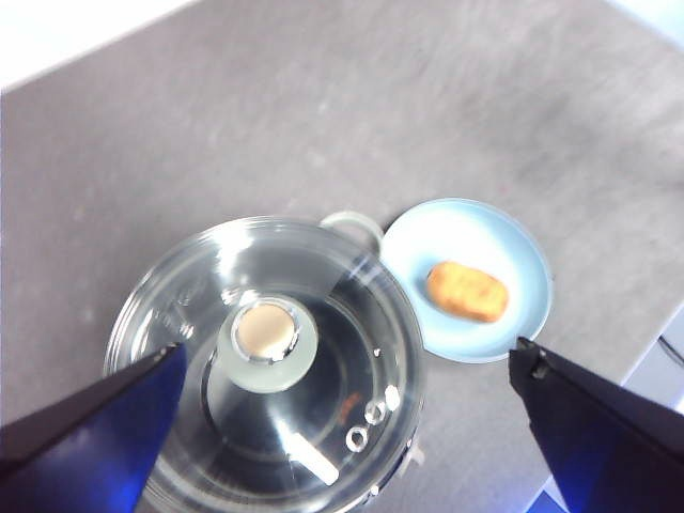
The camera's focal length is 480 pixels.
**Gripper aimed at the lid at pixel (295, 326), within 50 mm? Answer yes or no.**
no

**What depth would a depth sensor at the camera report for the lid at pixel (295, 326)? Give it in mm.**
343 mm

